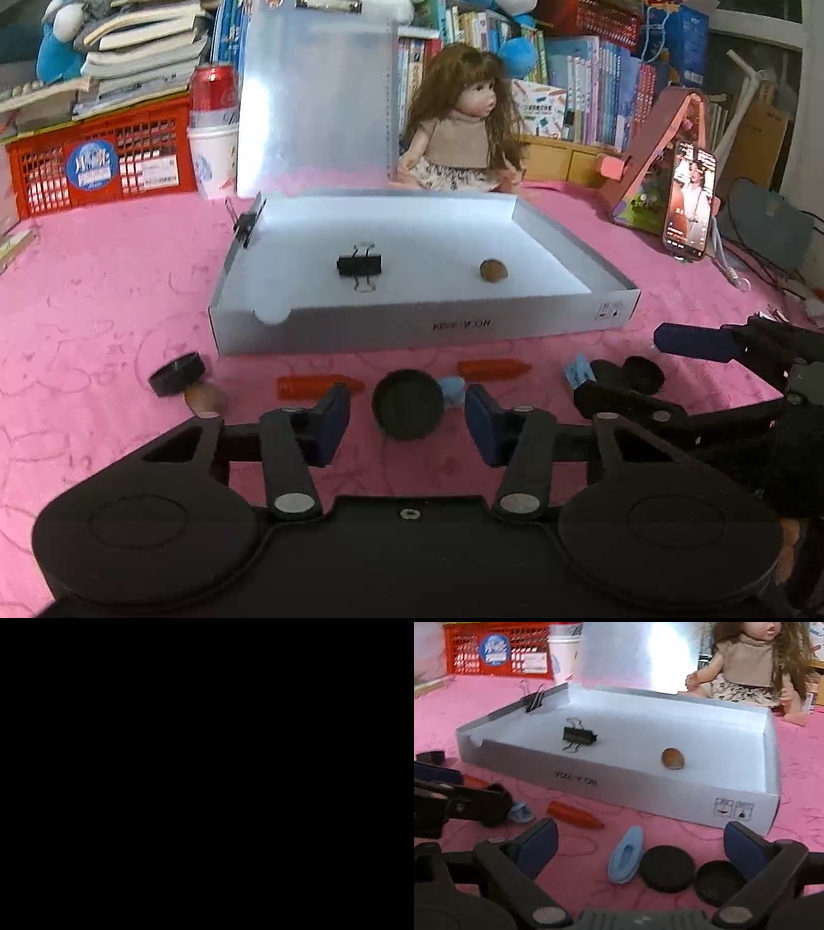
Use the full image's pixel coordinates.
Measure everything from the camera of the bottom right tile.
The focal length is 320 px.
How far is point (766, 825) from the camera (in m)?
0.21
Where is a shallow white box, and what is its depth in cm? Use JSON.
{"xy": [630, 782], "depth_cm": 23.3}
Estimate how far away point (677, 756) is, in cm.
29.8
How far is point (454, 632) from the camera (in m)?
0.71
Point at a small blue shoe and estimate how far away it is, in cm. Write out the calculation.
Location: (626, 854)
Opposite edges: (613, 850), (640, 859)
Size in pixels = √((640 - 613)² + (859 - 850)²) = 28 px
Physical size ≈ 1.7 cm
Distance = focal length · physical size / size in pixels = 320 · 1.7 / 28 = 19.4 cm
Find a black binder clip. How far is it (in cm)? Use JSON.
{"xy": [579, 736], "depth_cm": 34.0}
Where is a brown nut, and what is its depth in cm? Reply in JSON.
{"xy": [673, 758], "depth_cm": 29.9}
